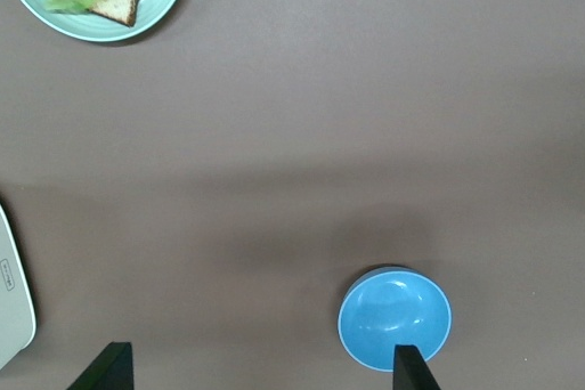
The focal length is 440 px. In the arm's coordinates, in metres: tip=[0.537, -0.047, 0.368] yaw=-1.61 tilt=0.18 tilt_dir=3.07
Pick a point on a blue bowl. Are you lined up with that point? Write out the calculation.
Blue bowl: at (395, 307)
Spot straight below the gripper: (285, 158)
Offset right in the image ≈ 0.135 m
Offset up in the image ≈ -0.196 m
Image right, in the arm's axes = (cos(yaw), sin(yaw)) = (cos(-1.61), sin(-1.61)) = (-0.039, -0.999)
Image up, in the arm's axes = (-sin(yaw), cos(yaw)) = (0.999, -0.039)
Move = offset right × image right + offset up × image up = 0.135 × (-0.039, -0.999) + (-0.196) × (0.999, -0.039) = (-0.201, -0.127) m
New position = tip + move = (0.537, -0.047) + (-0.201, -0.127) = (0.336, -0.174) m
Length of the move = √((-0.201)² + (-0.127)²) = 0.238 m
Lined up (within 0.02 m)? 0.238 ≥ 0.02, so no
